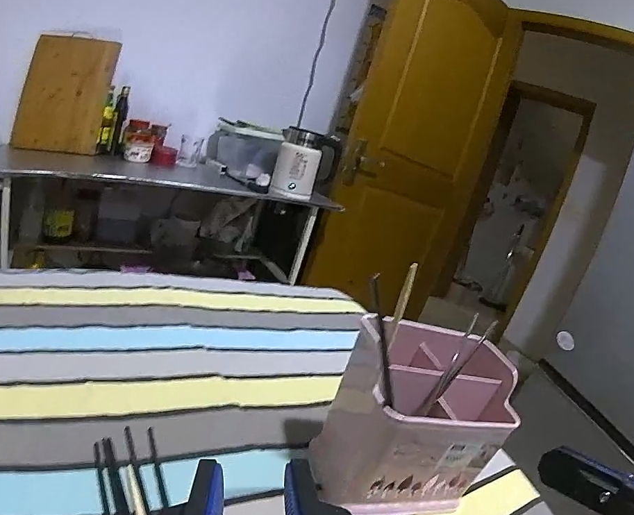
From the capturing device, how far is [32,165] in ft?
3.353

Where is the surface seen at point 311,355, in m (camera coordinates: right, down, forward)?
(-0.007, 0.125, 0.535)

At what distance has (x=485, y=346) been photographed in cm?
39.1

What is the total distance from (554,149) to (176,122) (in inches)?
122.59

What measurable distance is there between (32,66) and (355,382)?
1542mm

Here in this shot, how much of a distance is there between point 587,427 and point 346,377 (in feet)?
3.283

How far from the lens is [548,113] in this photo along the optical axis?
3039 mm

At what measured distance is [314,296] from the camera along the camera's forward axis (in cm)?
73.0

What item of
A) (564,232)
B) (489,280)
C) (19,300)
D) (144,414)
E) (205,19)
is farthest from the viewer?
(489,280)

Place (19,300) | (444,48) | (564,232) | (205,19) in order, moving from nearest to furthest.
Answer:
(19,300) < (205,19) < (444,48) < (564,232)

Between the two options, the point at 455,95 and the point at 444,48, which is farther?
the point at 455,95

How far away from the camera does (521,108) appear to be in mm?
3280

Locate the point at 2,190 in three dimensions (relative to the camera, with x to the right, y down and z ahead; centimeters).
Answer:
(-82.8, -23.7, 92.5)

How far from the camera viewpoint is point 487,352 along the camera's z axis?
0.386 metres

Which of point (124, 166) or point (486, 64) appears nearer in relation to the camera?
point (124, 166)

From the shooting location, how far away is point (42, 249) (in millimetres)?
1314

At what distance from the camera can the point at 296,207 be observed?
1.763 m

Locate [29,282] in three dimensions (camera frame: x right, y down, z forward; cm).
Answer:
(-38.3, 1.5, 48.1)

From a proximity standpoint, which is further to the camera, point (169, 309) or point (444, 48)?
point (444, 48)

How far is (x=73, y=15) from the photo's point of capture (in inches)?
46.88

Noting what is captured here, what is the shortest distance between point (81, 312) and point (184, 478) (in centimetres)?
27.0

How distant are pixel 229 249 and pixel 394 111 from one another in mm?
874

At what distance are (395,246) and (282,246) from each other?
547 millimetres
